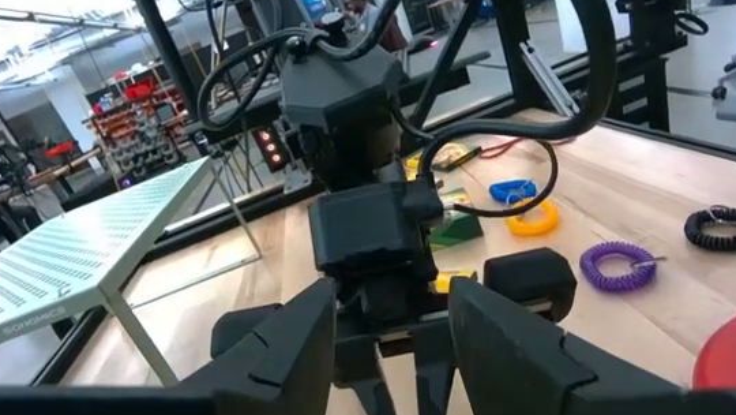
From the viewpoint of this photo, the surface at x=102, y=287 is 25.4 cm away.
Between the surface at x=265, y=257 and the surface at x=695, y=104, the nearer to the camera turns out to be the surface at x=265, y=257.
Out of the surface at x=256, y=367 and the surface at x=368, y=77, closest to the camera is the surface at x=256, y=367.
The distance from the camera to the surface at x=334, y=70 comes out to 22.8 cm.
The distance from the camera to the surface at x=683, y=19 is 75.1 cm.
